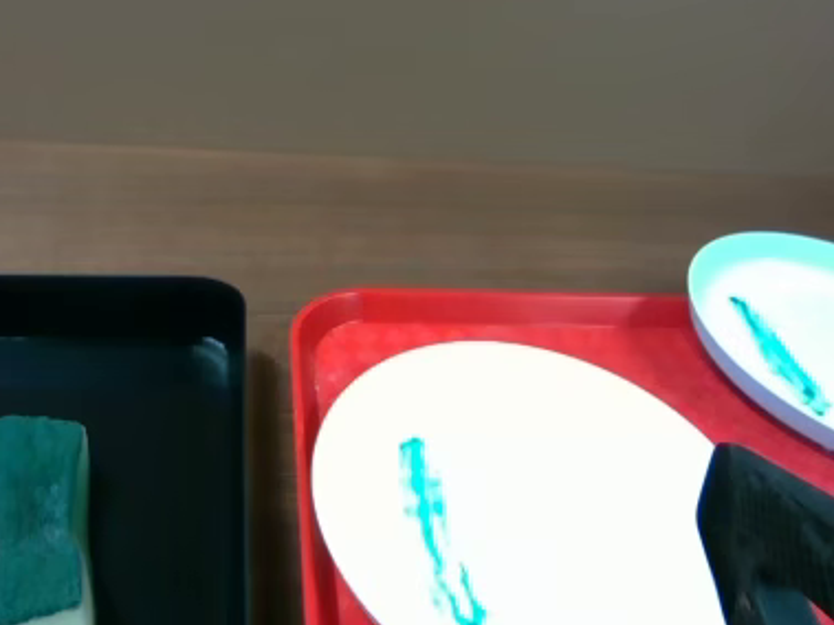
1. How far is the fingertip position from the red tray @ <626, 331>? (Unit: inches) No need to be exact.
~15 in
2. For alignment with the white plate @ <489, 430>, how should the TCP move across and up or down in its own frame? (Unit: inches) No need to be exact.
3 in right, then 6 in down
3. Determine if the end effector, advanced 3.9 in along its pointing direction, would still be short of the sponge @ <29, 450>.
yes
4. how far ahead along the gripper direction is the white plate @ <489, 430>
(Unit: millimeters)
~193 mm
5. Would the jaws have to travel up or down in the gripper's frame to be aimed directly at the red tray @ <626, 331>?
down
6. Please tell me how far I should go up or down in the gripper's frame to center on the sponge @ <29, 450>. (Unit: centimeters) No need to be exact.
12 cm down
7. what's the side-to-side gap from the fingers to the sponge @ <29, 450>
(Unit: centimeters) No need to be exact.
12 cm left
